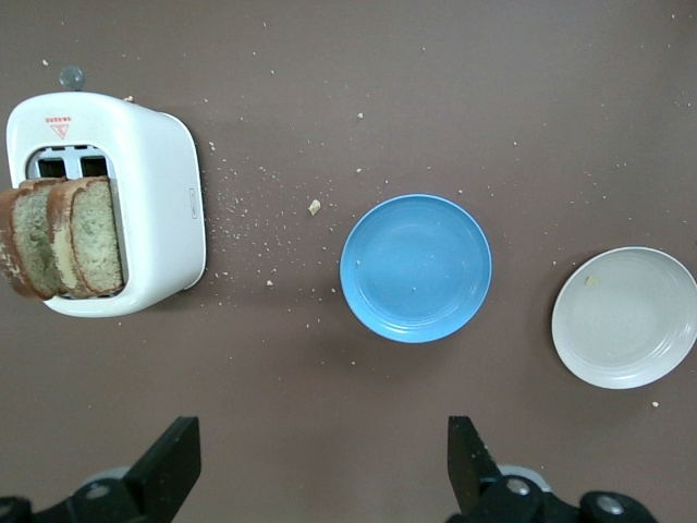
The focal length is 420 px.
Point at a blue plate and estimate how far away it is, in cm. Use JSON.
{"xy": [415, 269], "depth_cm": 56.9}
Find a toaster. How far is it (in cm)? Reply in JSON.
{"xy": [71, 135], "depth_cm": 39.7}
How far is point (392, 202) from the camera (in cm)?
53.7
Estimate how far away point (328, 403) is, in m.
0.613
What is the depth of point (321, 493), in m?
0.640
